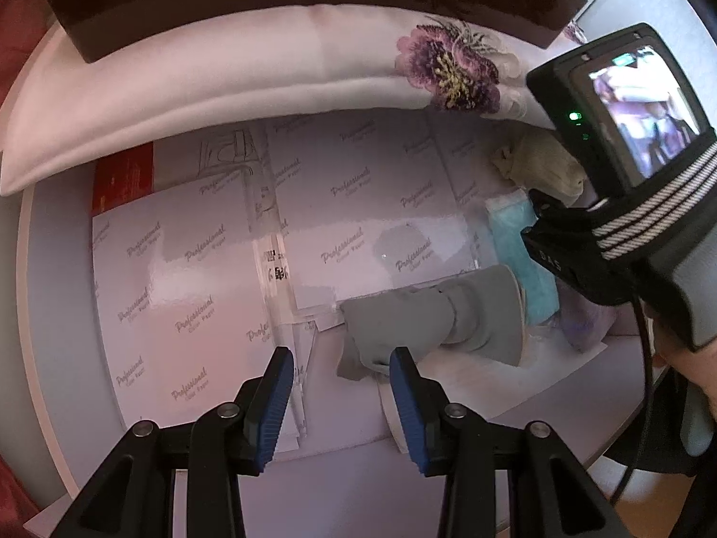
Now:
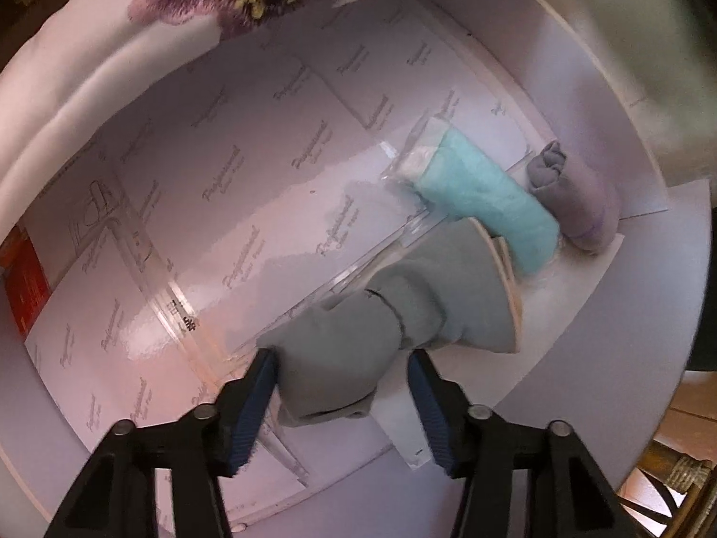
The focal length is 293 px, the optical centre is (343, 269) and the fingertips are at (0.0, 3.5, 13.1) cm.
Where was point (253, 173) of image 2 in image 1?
[373, 192]
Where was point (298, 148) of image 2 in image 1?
[408, 192]
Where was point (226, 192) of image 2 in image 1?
[349, 196]
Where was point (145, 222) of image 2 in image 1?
[277, 184]
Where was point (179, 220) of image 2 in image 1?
[306, 196]
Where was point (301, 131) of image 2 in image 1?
[414, 181]
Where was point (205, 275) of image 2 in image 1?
[309, 244]
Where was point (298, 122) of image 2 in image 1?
[414, 174]
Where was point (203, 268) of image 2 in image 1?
[310, 238]
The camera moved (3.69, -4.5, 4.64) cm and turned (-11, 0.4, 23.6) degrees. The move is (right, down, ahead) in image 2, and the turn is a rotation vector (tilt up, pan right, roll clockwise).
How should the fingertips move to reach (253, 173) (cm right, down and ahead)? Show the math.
In image 1: (373, 192)
Lens distortion: too large to triangulate
Estimated depth ≈ 14.6 cm
Right of the camera ≈ -4.8 cm
Down from the camera ≈ -5.2 cm
From the fingertips = (right, down, depth) − fingertips = (-4.8, -5.2, 14.6) − (0.0, 3.5, 13.1) = (-4.8, -8.7, 1.5) cm
Between the fingers? no
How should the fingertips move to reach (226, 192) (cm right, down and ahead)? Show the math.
In image 1: (349, 196)
Lens distortion: too large to triangulate
Estimated depth ≈ 14.3 cm
Right of the camera ≈ -6.2 cm
Down from the camera ≈ -4.1 cm
From the fingertips = (right, down, depth) − fingertips = (-6.2, -4.1, 14.3) − (0.0, 3.5, 13.1) = (-6.2, -7.6, 1.2) cm
Between the fingers? no
